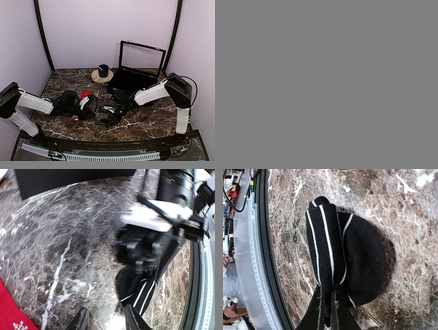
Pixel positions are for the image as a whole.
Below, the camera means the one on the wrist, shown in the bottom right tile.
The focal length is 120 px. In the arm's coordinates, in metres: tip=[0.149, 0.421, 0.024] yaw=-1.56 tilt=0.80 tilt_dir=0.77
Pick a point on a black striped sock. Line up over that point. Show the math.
Black striped sock: at (357, 259)
Spot straight below the gripper: (328, 290)
Gap right in the image ≈ 0.018 m
Gap up in the image ≈ 0.024 m
Image right, in the arm's axes = (cos(yaw), sin(yaw)) = (cos(-1.56), sin(-1.56)) = (0.011, -1.000)
Image up, in the arm's axes = (-sin(yaw), cos(yaw)) = (1.000, 0.011)
Move = gap right × image right + gap up × image up = 0.018 × (0.011, -1.000) + 0.024 × (1.000, 0.011) = (0.024, -0.018) m
Target = tip + move = (0.149, 0.421) + (0.024, -0.018) = (0.173, 0.403) m
Distance to move = √(0.024² + (-0.018)²) = 0.030 m
Lined up before moving (within 0.02 m)? 0.030 ≥ 0.02, so no
